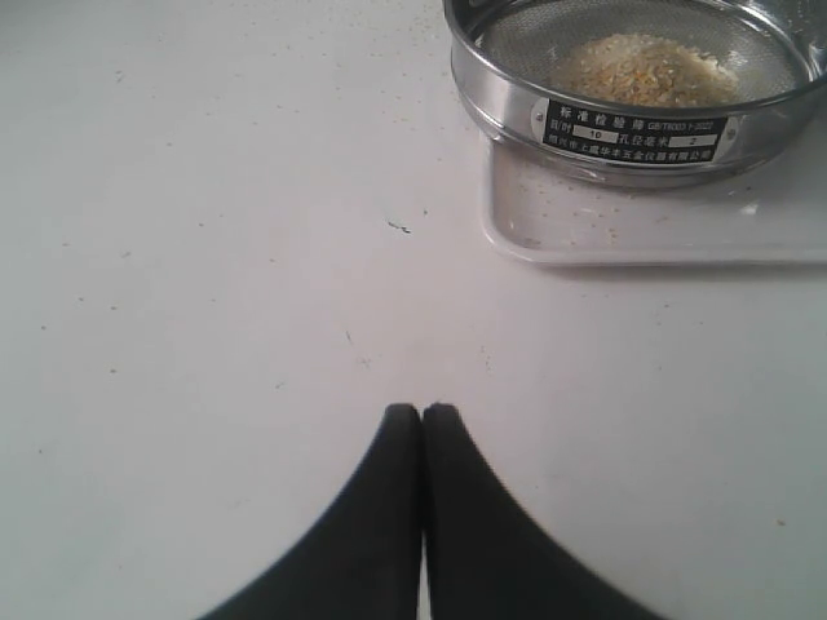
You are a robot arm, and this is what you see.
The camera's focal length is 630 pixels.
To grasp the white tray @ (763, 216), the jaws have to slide right.
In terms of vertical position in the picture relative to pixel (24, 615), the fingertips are further up.
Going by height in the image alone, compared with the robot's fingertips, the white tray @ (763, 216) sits higher.
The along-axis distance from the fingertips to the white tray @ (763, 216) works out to 18.8 cm.
